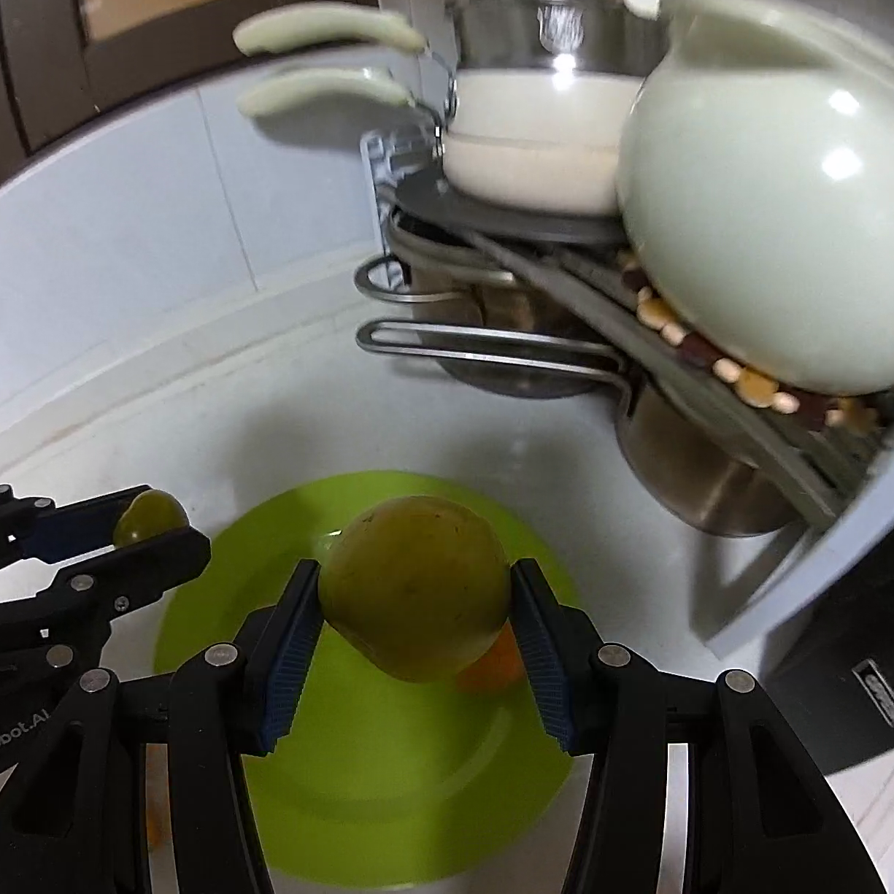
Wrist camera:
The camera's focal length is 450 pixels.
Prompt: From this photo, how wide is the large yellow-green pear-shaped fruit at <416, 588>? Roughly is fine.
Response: roughly 2 in

